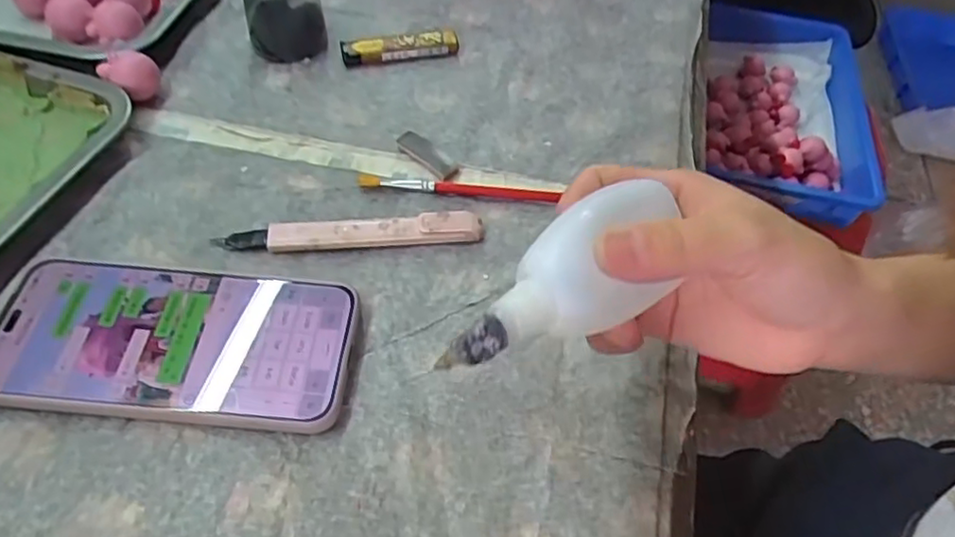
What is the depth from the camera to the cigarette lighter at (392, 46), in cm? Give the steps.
Edges: (341, 55), (458, 41)
Actual span parallel to the image plane ~ 8.0 cm
Apparent span = sqrt((458 - 341)**2 + (55 - 41)**2) = 118 px
Focal length ~ 660 px
Depth = focal length * actual span / apparent span = 660 * 8.0 / 118 = 44.7 cm
